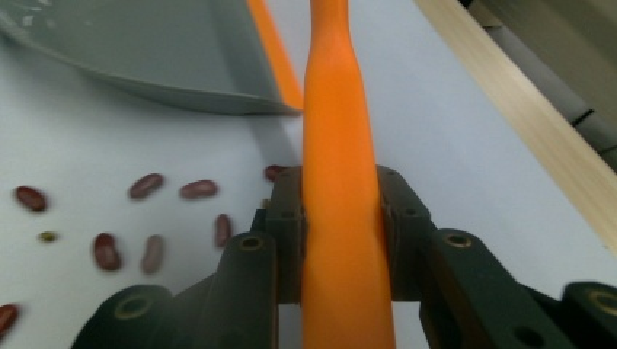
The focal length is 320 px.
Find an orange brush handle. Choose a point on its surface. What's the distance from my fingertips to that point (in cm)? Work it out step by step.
Where the fingertips would meet: at (333, 192), depth ≈ 11.2 cm
Orange brush handle: at (345, 284), depth ≈ 7.4 cm
Ahead = object depth - fingertip depth = 7.4 - 11.2 = -3.8 cm
Right of the fingertips ≈ 0.0 cm
Down from the fingertips ≈ 1.9 cm
Distance = √(ahead² + right² + down²) = √((-3.8)² + 0.0² + 1.9²) = 4.2 cm
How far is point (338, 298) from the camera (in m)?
0.07
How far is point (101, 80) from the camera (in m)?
0.17
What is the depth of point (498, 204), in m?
0.18
